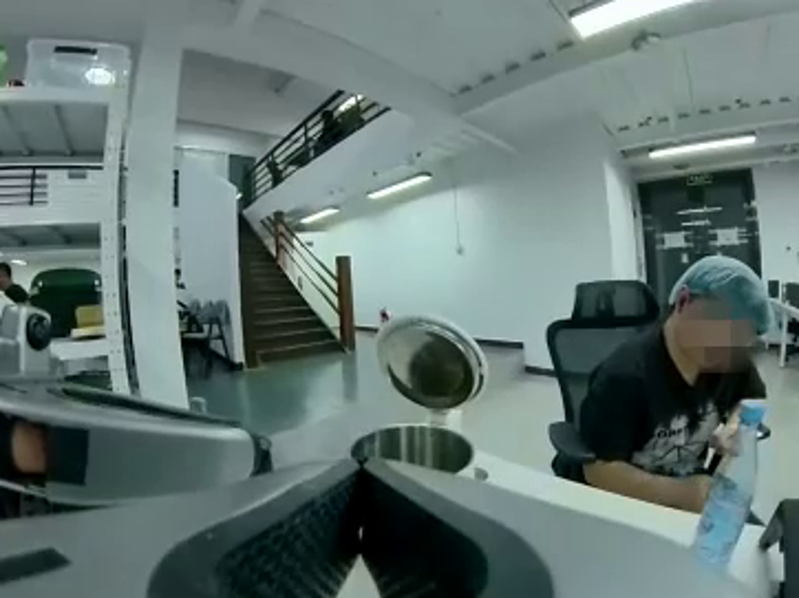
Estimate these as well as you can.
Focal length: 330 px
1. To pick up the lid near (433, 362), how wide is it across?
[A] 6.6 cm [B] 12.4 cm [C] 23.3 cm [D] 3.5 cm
B
